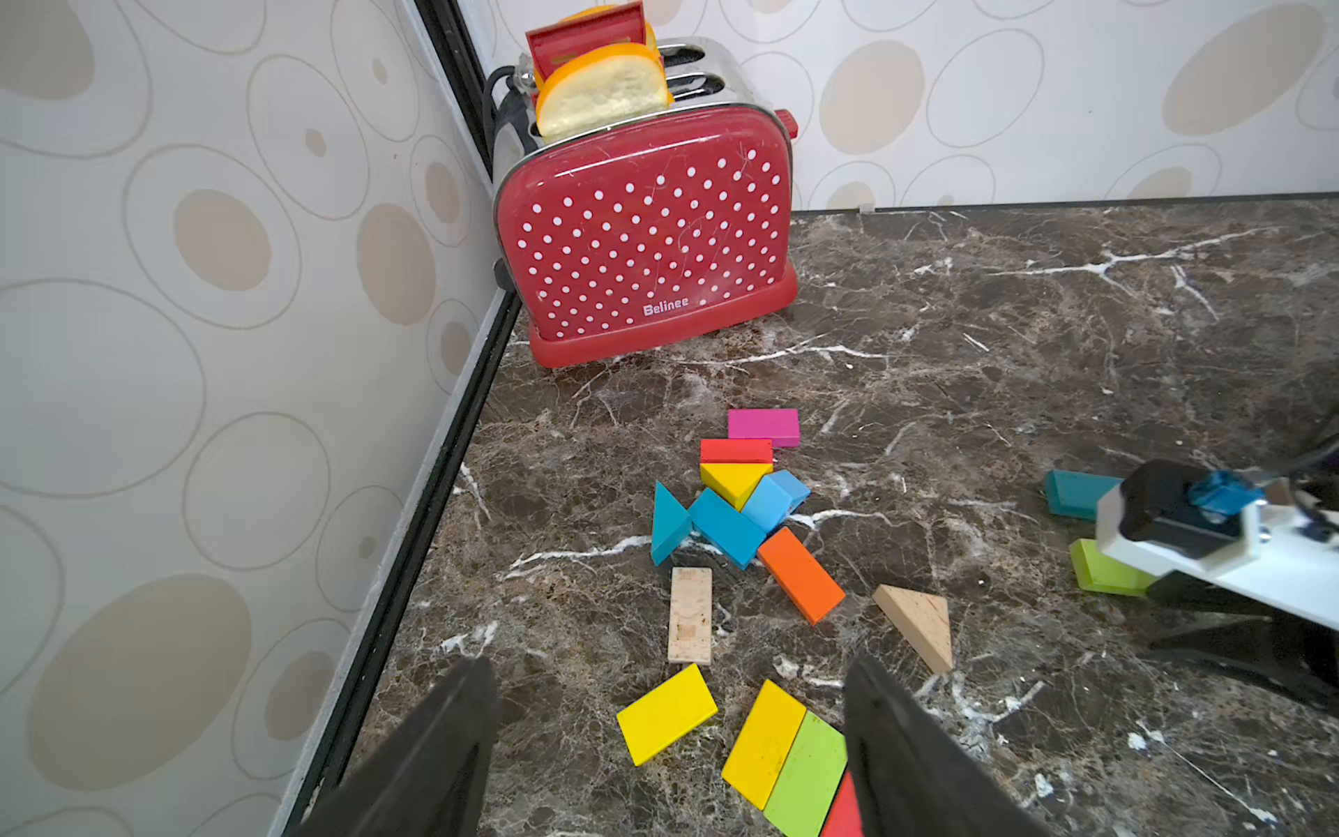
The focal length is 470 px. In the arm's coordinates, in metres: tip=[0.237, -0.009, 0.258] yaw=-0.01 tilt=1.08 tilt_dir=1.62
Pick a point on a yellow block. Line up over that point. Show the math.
Yellow block: at (676, 704)
Spot straight below the gripper: (709, 740)
Offset right in the image ≈ -0.019 m
Offset up in the image ≈ 0.018 m
Image right, in the arm's axes = (cos(yaw), sin(yaw)) = (cos(-0.01), sin(-0.01)) = (1.000, -0.010)
Image up, in the arm's axes = (-sin(yaw), cos(yaw)) = (0.010, 1.000)
Move = offset right × image right + offset up × image up = -0.019 × (1.000, -0.010) + 0.018 × (0.010, 1.000) = (-0.019, 0.018) m
Goal = tip + move = (0.237, -0.009) + (-0.019, 0.018) = (0.218, 0.009) m
Length of the move = √((-0.019)² + 0.018²) = 0.026 m
Lined up before the move (within 0.02 m)? 0.026 ≥ 0.02, so no
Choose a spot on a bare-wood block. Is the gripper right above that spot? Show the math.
Bare-wood block: at (918, 612)
Spot straight below the gripper: (709, 740)
Offset right in the image ≈ 0.138 m
Offset up in the image ≈ 0.062 m
Image right, in the arm's axes = (cos(yaw), sin(yaw)) = (cos(-0.01), sin(-0.01)) = (1.000, -0.010)
Image up, in the arm's axes = (-sin(yaw), cos(yaw)) = (0.010, 1.000)
Move = offset right × image right + offset up × image up = 0.138 × (1.000, -0.010) + 0.062 × (0.010, 1.000) = (0.139, 0.061) m
Goal = tip + move = (0.237, -0.009) + (0.139, 0.061) = (0.376, 0.052) m
Length of the move = √(0.139² + 0.061²) = 0.152 m
Lined up (within 0.02 m)? 0.152 ≥ 0.02, so no
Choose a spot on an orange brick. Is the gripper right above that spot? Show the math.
Orange brick: at (806, 582)
Spot straight below the gripper: (709, 740)
Offset right in the image ≈ 0.074 m
Offset up in the image ≈ 0.087 m
Image right, in the arm's axes = (cos(yaw), sin(yaw)) = (cos(-0.01), sin(-0.01)) = (1.000, -0.010)
Image up, in the arm's axes = (-sin(yaw), cos(yaw)) = (0.010, 1.000)
Move = offset right × image right + offset up × image up = 0.074 × (1.000, -0.010) + 0.087 × (0.010, 1.000) = (0.075, 0.086) m
Goal = tip + move = (0.237, -0.009) + (0.075, 0.086) = (0.312, 0.077) m
Length of the move = √(0.075² + 0.086²) = 0.114 m
Lined up (within 0.02 m)? 0.114 ≥ 0.02, so no
